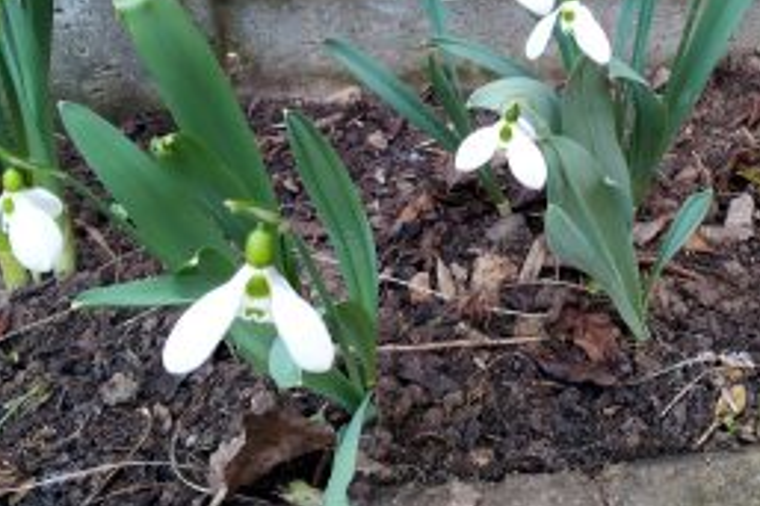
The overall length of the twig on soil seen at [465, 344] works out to 0.060 m.
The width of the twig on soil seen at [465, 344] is 0.003 m.
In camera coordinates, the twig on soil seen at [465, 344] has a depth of 0.528 m.
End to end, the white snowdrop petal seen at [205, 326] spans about 0.031 m.
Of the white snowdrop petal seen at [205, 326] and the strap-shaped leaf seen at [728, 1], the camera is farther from the strap-shaped leaf.
